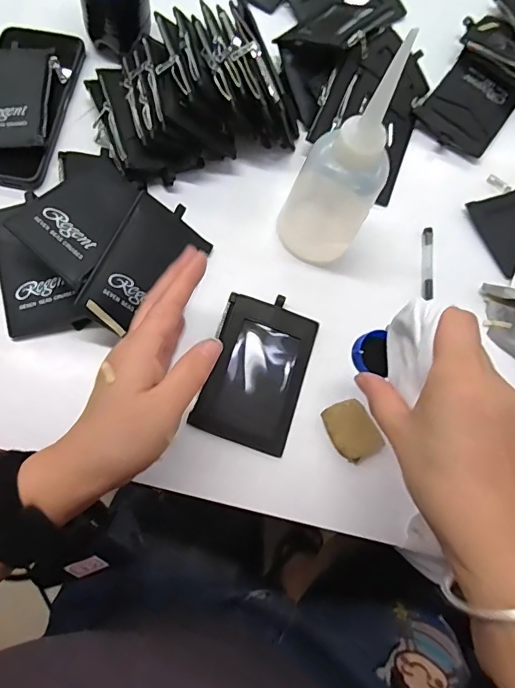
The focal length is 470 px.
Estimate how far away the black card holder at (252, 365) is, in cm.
35.8
